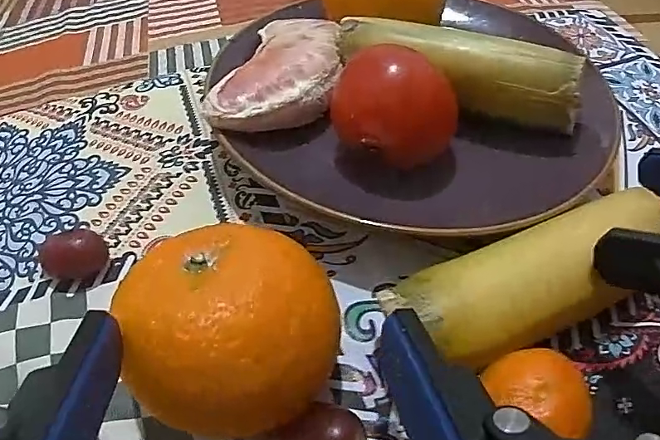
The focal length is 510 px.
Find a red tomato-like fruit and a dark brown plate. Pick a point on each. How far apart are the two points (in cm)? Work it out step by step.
Red tomato-like fruit: pixel (394, 105), depth ≈ 17.3 cm
Dark brown plate: pixel (501, 180), depth ≈ 18.7 cm
Difference across the image ≈ 5.5 cm
Depth difference = 18.7 - 17.3 = 1.4 cm
Total distance = √(difference across the image² + depth difference²) = √(5.5² + 1.4²) = 5.7 cm
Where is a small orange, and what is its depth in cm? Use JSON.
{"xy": [228, 319], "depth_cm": 10.9}
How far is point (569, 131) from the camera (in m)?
0.187
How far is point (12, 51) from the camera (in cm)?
75.3
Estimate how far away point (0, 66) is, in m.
0.725
